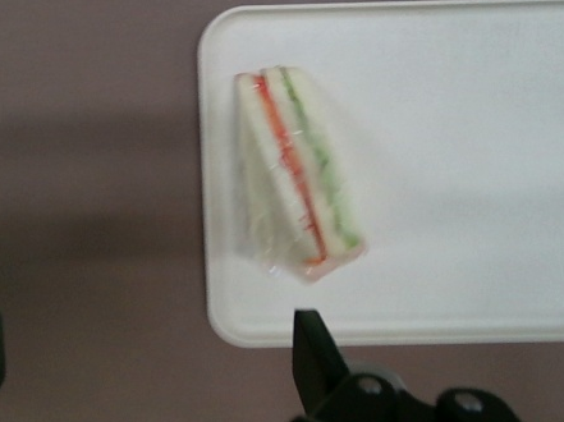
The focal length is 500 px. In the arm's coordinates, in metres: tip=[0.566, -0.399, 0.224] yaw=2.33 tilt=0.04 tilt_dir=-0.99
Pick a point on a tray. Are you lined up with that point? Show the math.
Tray: pixel (468, 157)
Spot straight below the gripper: (208, 173)
Error right in the picture ≈ 0.195 m
Error up in the picture ≈ 0.011 m
Picture right, in the arm's axes = (cos(yaw), sin(yaw)) = (cos(2.33), sin(2.33)) = (-0.688, 0.725)
Picture up, in the arm's axes = (-sin(yaw), cos(yaw)) = (-0.725, -0.688)
Move = error right · picture right + error up · picture up = 0.195 · (-0.688, 0.725) + 0.011 · (-0.725, -0.688) = (-0.142, 0.134) m
Goal = tip + move = (0.566, -0.399) + (-0.142, 0.134) = (0.424, -0.265) m
Length of the move = √((-0.142)² + 0.134²) = 0.195 m
Lined up (within 0.02 m)? 0.195 ≥ 0.02, so no
